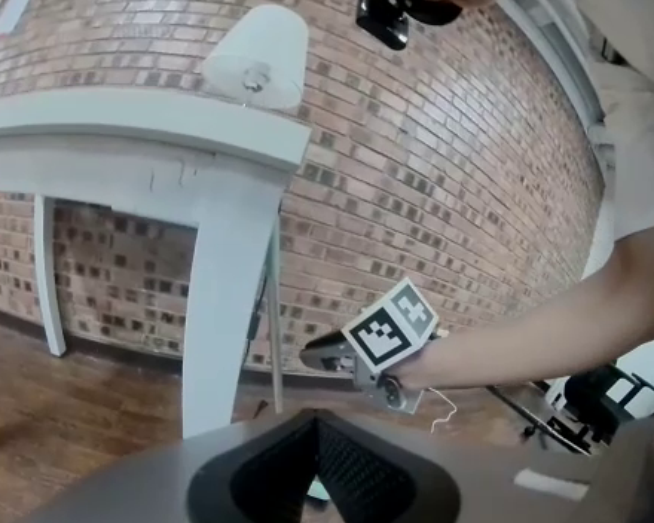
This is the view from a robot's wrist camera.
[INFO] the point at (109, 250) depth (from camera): 0.56 metres.
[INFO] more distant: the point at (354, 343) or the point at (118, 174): The point at (354, 343).
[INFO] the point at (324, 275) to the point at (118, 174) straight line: 0.72 metres.
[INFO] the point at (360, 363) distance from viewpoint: 0.24 metres.
